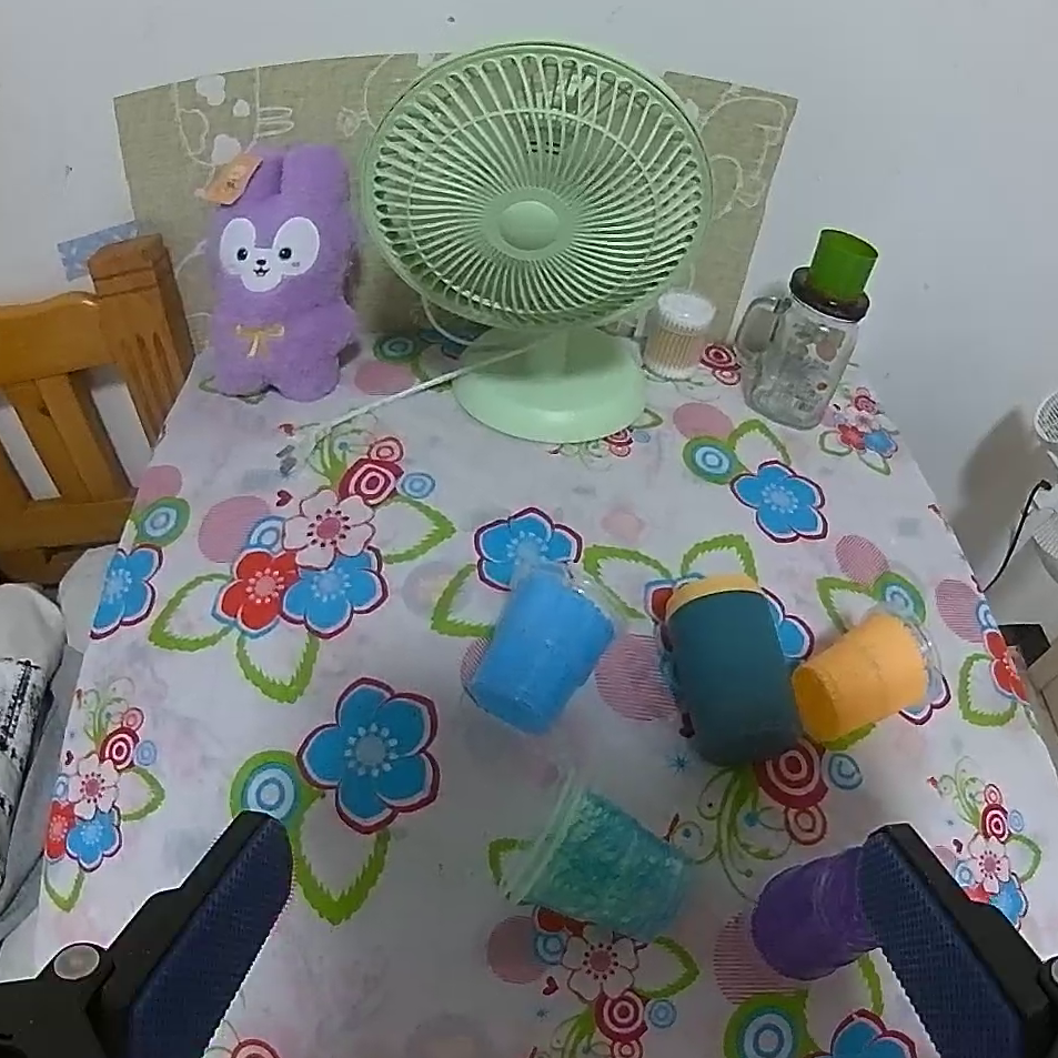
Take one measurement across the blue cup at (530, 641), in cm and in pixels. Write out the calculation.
Actual size ≈ 6.0 cm
Opposite edges: (498, 620), (588, 678)
Apparent size = √((588 - 498)² + (678 - 620)²) = 107 px
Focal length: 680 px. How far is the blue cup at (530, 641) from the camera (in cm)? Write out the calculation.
Depth = focal length · actual size / apparent size = 680 · 6.0 / 107 = 38.1 cm
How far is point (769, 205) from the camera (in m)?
0.55
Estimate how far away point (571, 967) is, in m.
0.33
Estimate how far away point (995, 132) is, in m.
0.45
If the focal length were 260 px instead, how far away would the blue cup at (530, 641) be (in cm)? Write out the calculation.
Depth = focal length · actual size / apparent size = 260 · 6.0 / 107 = 14.6 cm
